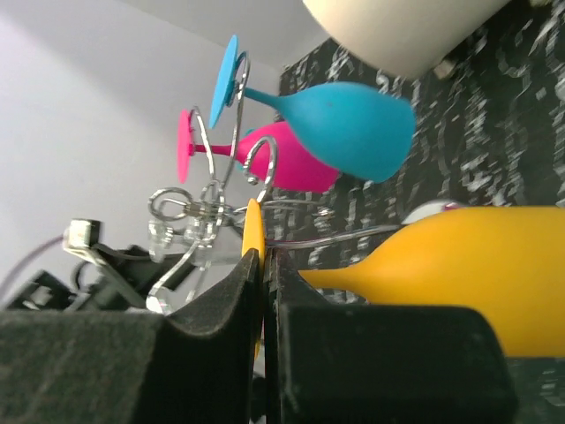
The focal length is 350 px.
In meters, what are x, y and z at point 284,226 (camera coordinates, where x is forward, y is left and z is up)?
(0.807, -0.004, -0.026)

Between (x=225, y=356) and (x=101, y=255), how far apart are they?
44.2 centimetres

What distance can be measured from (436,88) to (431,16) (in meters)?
0.158

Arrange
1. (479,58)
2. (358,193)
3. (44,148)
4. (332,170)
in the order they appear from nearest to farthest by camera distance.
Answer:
1. (332,170)
2. (479,58)
3. (358,193)
4. (44,148)

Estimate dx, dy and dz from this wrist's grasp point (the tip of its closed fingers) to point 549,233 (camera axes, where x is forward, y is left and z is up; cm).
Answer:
(0.1, -12.5, 0.9)

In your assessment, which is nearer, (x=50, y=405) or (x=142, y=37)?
(x=50, y=405)

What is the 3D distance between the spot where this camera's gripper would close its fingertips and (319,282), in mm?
38

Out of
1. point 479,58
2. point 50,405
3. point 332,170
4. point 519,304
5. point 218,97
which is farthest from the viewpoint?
point 479,58

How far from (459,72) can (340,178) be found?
0.865 ft

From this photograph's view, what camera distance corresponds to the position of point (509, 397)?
3.0 centimetres

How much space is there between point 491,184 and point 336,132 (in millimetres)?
244

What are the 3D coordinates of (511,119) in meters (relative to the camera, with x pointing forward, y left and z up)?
(0.406, -0.270, 0.113)

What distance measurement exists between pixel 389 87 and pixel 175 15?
0.557m

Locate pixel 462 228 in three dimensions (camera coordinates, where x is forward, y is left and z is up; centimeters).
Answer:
(16.5, -8.5, -0.6)

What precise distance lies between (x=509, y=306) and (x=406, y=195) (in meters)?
0.392

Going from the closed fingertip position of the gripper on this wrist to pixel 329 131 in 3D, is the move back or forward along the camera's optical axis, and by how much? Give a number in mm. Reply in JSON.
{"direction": "forward", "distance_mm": 138}

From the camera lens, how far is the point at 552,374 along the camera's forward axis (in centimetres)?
33.1

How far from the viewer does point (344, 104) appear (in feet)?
0.939

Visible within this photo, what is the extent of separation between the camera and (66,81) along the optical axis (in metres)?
0.729

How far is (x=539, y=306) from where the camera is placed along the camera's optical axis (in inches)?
5.64

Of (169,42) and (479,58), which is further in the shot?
(169,42)

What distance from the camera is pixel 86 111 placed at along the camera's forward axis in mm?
746

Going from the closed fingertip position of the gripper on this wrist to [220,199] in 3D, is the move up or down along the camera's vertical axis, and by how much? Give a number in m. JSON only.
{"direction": "up", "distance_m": 0.030}

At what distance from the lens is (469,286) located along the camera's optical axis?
5.92 inches

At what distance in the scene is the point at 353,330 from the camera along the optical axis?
3.3cm

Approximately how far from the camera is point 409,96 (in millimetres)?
550

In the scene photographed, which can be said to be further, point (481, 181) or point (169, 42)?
point (169, 42)
